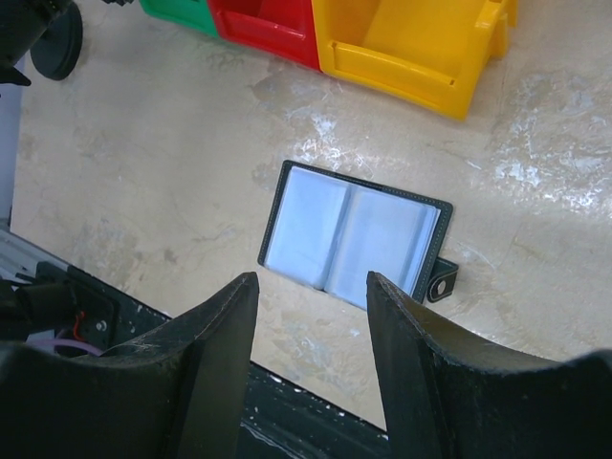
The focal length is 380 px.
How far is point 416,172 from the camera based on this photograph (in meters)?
0.294

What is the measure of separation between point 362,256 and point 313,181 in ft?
0.261

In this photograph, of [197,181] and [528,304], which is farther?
[197,181]

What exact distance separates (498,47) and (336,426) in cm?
32.3

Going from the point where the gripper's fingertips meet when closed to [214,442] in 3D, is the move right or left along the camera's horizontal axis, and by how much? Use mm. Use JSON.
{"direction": "left", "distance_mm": 22}

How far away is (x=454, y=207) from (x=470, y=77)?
93mm

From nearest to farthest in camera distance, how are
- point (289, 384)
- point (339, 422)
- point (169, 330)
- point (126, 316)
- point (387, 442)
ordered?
point (169, 330) < point (387, 442) < point (339, 422) < point (289, 384) < point (126, 316)

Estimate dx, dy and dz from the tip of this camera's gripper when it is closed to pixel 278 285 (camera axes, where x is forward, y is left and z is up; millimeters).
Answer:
(212, 32, -30)

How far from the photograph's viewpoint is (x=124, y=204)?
1.560 ft

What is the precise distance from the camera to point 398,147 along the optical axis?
30.0 cm

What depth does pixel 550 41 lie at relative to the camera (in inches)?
9.74

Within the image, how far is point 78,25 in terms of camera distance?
51.0 centimetres

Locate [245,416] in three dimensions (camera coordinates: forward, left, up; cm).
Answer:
(38.1, 7.0, -18.5)

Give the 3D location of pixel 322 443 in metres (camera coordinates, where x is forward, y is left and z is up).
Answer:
(0.338, -0.008, -0.188)

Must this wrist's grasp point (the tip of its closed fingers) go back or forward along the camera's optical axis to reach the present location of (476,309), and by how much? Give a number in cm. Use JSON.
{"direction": "forward", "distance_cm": 12.6}

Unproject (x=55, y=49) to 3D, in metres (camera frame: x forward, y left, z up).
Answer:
(0.521, 0.361, 0.261)

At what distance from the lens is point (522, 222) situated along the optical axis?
10.19 inches

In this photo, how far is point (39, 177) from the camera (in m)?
0.579

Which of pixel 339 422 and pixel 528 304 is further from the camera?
pixel 339 422

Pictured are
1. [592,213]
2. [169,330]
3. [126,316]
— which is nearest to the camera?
[169,330]

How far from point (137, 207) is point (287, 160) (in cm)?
22.7

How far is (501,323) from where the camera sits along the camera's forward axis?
0.875 ft

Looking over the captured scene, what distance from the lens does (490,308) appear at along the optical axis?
0.270 m

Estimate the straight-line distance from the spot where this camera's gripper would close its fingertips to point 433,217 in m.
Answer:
0.164

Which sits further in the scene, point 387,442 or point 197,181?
point 197,181

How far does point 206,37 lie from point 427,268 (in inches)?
13.04

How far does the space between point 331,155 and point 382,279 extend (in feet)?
0.713
